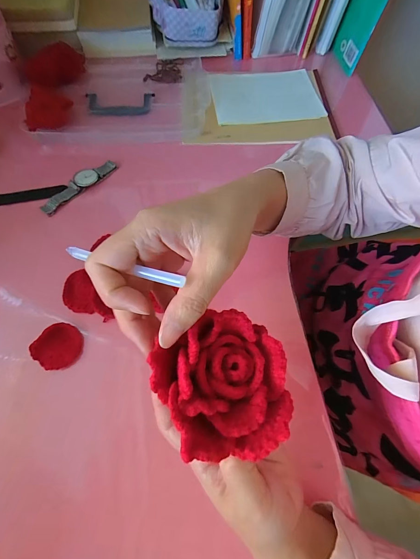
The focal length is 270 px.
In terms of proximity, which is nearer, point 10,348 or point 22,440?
point 22,440

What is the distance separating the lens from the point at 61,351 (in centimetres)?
29.9

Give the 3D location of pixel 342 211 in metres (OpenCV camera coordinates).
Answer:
(0.144, -0.075, 0.285)

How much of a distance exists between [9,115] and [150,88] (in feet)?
0.79

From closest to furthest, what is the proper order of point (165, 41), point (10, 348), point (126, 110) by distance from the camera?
1. point (126, 110)
2. point (165, 41)
3. point (10, 348)

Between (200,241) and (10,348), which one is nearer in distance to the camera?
(200,241)

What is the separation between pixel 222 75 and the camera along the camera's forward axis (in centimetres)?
46.0

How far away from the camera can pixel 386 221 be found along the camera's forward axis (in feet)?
0.97

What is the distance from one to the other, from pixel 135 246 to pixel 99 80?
1.538ft

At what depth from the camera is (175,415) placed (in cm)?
15.3

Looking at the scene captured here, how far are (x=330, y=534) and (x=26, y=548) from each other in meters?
0.66

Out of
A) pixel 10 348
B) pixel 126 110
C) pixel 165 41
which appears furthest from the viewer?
pixel 10 348

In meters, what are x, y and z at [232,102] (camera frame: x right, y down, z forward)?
(0.040, -0.310, 0.444)

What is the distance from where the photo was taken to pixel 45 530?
0.62m

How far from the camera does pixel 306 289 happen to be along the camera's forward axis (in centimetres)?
53.2

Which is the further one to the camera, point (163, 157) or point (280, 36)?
point (163, 157)

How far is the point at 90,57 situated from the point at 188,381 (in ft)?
2.01

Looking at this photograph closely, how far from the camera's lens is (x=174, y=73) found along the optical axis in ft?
1.51

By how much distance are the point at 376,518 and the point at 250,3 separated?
4.687 ft

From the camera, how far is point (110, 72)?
457 mm

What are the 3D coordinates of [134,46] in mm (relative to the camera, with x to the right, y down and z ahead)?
(-141, -440, 472)

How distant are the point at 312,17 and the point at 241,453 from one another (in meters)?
0.65

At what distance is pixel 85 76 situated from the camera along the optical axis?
1.497 ft
